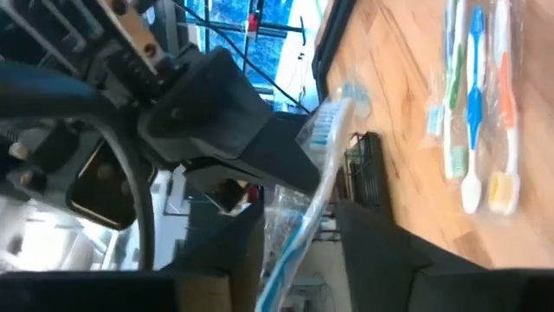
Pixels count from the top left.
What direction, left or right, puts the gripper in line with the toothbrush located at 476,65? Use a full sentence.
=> To line up with the toothbrush located at 476,65, the gripper must shift right.
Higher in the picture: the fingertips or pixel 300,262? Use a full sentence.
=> The fingertips are higher in the picture.
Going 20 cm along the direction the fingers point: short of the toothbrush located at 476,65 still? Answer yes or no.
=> no
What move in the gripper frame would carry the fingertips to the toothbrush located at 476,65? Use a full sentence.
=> Measured from the fingertips in the gripper's own frame, the toothbrush located at 476,65 lies 16.5 cm to the right, 4.9 cm up and 16.4 cm forward.
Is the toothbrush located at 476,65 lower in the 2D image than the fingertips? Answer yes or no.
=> No.
